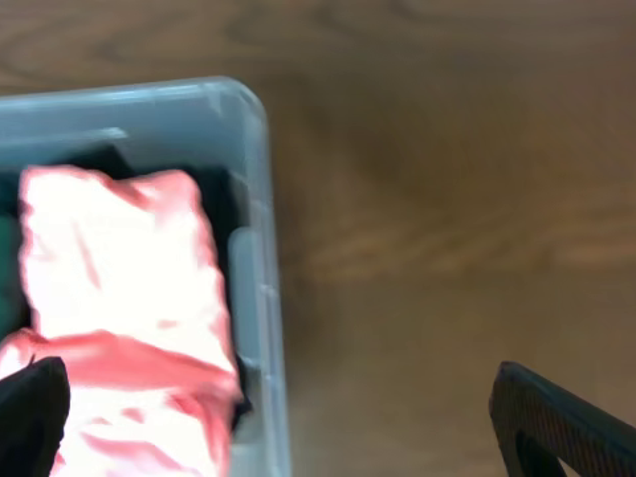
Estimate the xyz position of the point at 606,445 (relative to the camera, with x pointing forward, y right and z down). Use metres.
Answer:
(0.068, 0.043, 0.031)

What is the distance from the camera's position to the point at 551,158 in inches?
16.80

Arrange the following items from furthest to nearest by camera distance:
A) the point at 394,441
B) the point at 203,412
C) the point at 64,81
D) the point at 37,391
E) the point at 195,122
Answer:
1. the point at 64,81
2. the point at 394,441
3. the point at 195,122
4. the point at 203,412
5. the point at 37,391

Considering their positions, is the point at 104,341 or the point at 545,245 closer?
the point at 104,341

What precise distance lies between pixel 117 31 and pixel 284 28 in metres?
0.173

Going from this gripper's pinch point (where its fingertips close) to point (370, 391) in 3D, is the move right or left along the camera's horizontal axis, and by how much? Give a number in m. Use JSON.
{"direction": "right", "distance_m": 0.053}

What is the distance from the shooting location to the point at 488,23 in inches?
17.83

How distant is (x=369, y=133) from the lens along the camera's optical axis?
1.376 feet

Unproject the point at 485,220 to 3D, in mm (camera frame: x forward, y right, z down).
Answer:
(409, 153, -16)

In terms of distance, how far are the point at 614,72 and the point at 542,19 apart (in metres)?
0.087

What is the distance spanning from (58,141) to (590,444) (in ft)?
1.091

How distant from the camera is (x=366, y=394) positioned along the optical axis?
0.371 metres

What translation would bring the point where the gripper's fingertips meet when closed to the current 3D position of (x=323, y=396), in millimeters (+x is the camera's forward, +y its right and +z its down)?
(273, 13, 100)

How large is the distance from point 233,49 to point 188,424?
0.357 m

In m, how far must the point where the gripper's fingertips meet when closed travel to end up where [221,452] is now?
0.159

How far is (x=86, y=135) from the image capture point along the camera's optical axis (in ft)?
0.952

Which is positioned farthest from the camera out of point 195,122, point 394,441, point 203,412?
point 394,441

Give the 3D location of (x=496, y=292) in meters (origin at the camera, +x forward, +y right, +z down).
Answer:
(0.396, 0.157, 0.048)

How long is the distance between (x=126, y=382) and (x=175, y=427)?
0.118 ft

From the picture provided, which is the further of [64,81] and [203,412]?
[64,81]

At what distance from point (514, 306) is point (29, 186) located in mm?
388

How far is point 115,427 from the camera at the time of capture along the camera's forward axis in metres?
0.217

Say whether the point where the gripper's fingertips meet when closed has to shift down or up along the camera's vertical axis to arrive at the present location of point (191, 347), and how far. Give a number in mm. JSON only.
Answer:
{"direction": "down", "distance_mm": 28}

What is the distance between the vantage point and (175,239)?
23.7 cm

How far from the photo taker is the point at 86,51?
1.366ft

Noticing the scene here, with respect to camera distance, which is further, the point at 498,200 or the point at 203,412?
the point at 498,200

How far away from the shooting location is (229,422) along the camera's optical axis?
0.242m
